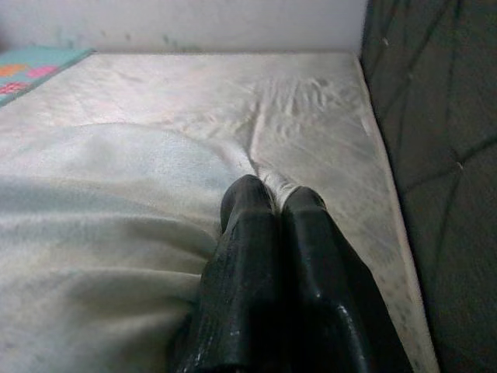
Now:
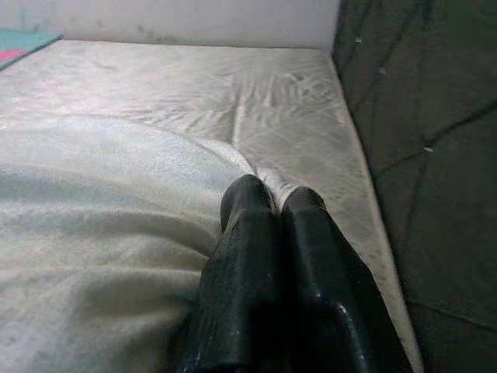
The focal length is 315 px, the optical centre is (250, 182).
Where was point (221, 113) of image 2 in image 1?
[240, 123]
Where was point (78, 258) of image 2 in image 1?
moved
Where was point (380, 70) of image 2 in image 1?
[407, 74]
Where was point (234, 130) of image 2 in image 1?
[252, 141]
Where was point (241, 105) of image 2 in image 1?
[261, 114]
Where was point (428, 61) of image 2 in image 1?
[459, 64]
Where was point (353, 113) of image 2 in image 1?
[380, 121]
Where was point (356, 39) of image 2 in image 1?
[383, 41]
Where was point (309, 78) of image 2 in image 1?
[334, 84]
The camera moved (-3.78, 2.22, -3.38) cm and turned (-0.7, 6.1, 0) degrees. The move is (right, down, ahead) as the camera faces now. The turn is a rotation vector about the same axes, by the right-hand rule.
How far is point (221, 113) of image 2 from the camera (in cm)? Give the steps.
In image 1: (240, 123)
Lens distortion: small
Corrected for the turn = (240, 123) rotated by (0.7, -6.1, 0) degrees = (206, 118)
Parallax in x = 206 - 221 = -15 px
Pixels from centre = 206 - 250 = -44 px
Depth = (focal length · move right - pixels from centre · move ahead) / parallax = (315 · (-3.78) - (-44) · (-3.38)) / (-15) = (-1190.7 - 148.72) / (-15) = -1339.42 / (-15) = 89.3 cm
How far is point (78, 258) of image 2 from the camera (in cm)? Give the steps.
In image 1: it moved, so can't triangulate
Depth ≈ 7.1 cm
